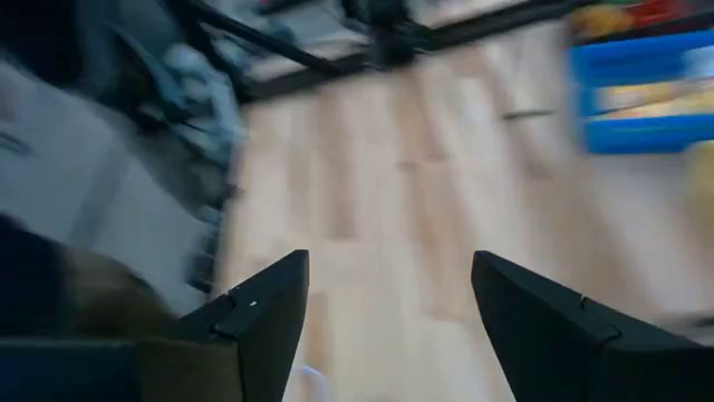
From the camera's viewpoint, the closer of point (485, 218) and point (398, 36) is point (485, 218).
The z-distance from the camera to point (378, 248) is fifty-four centimetres.
The depth of point (296, 220) is sixty-one centimetres.
Along the camera's viewing axis, point (278, 332) is eight centimetres out.
